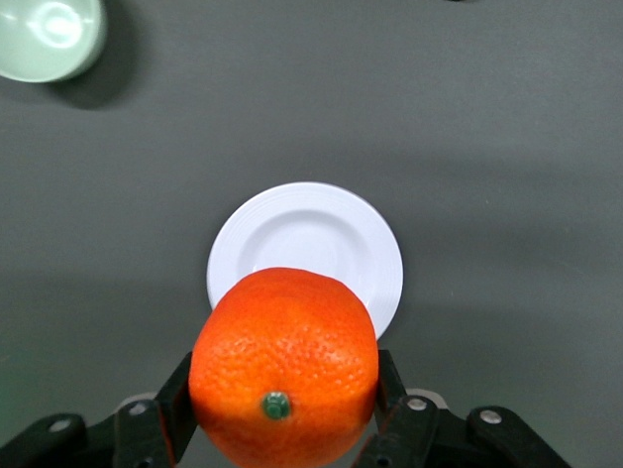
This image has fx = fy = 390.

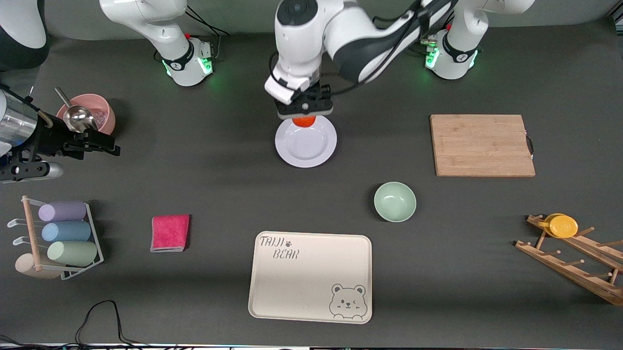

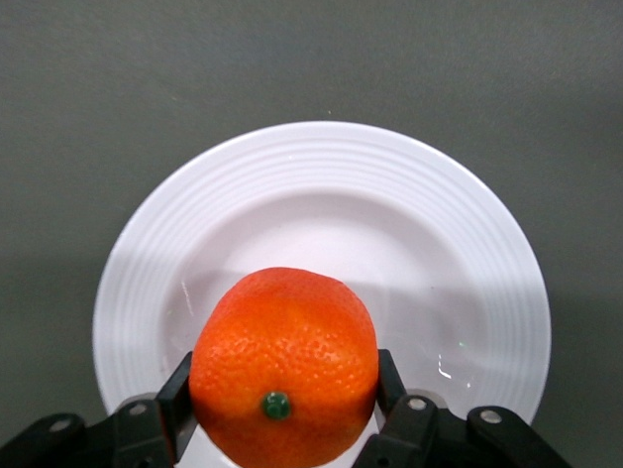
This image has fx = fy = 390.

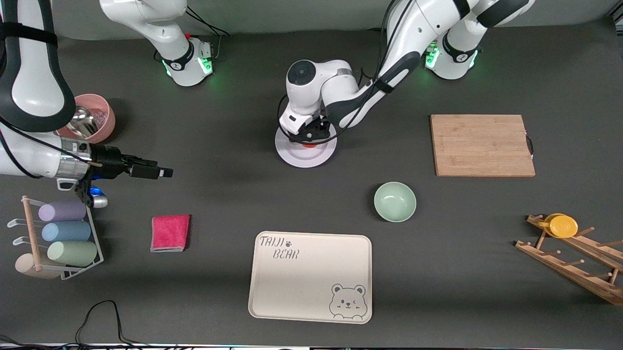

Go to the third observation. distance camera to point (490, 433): 0.096 m
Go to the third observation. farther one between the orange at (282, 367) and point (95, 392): point (95, 392)
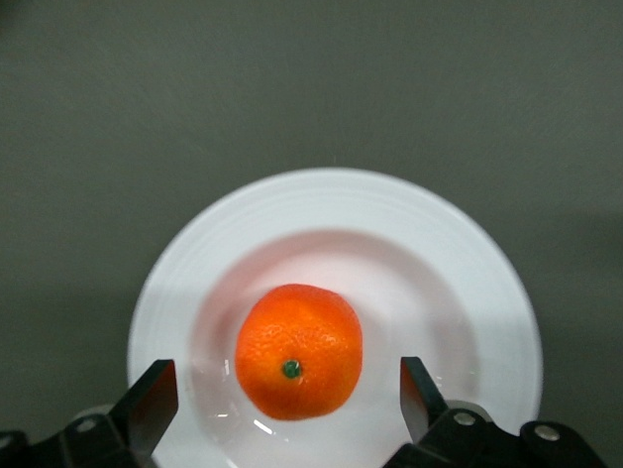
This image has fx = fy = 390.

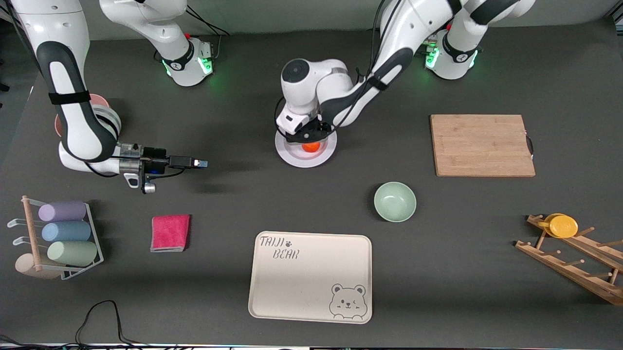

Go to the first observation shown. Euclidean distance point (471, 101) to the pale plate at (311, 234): 0.237 m
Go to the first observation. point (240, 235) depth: 0.429 m
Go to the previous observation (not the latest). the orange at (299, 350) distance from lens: 0.172 m
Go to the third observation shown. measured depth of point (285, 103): 0.204 m
